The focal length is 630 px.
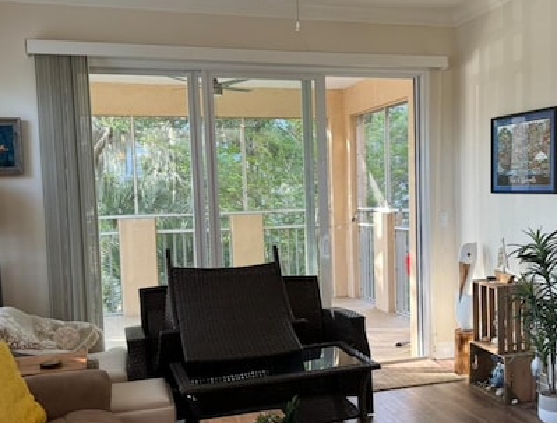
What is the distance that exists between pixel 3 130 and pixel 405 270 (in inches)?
158

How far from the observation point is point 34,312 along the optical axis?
4.16 m

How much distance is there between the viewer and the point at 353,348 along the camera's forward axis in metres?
3.65

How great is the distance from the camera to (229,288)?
147 inches

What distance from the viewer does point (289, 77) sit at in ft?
15.5

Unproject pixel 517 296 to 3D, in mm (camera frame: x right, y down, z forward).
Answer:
(1453, 518, 3713)

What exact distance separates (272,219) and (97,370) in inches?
82.9

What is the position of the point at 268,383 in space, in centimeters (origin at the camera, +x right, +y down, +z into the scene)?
(-5, 84, 303)

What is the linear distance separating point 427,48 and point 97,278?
3028mm

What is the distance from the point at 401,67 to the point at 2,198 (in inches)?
118

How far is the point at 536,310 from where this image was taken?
3.53 metres

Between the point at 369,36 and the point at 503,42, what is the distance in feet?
3.25

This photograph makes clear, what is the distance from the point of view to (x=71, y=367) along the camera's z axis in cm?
301

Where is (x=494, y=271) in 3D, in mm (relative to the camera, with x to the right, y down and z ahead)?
(1561, 433, 4415)

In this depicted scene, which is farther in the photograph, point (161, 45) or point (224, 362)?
point (161, 45)

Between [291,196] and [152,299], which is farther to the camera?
[291,196]

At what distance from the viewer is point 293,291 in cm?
411

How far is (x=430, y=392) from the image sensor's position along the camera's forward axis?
164 inches

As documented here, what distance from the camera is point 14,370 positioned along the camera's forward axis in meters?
2.65

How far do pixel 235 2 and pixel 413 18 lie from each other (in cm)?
140
